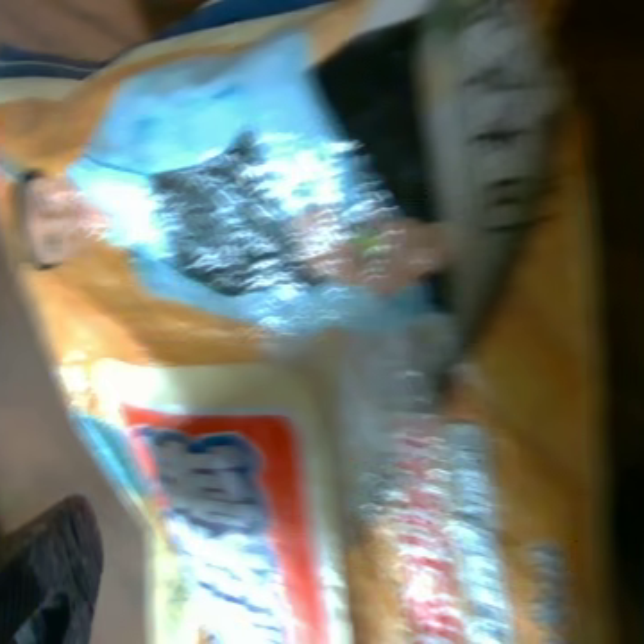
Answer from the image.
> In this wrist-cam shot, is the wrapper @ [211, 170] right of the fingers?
Nope
